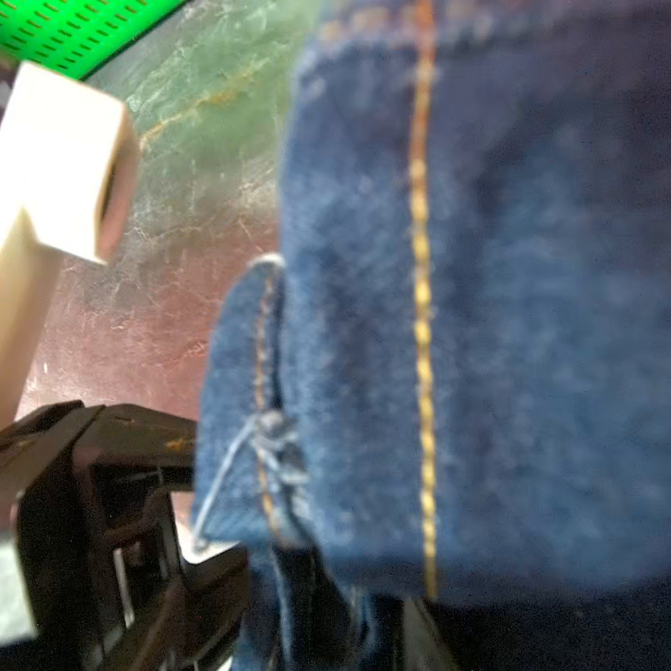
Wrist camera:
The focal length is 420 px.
Depth estimate for the green basket located at 64,35, please. Report lengths in centimeters.
20.0
The green basket located at 64,35, relative to the gripper: left side or right side?
left
How far do you have to raise or lower the gripper, in its own frame, to point straight at the green basket located at 64,35? Report lengths in centimeters. Positive means up.
12.8
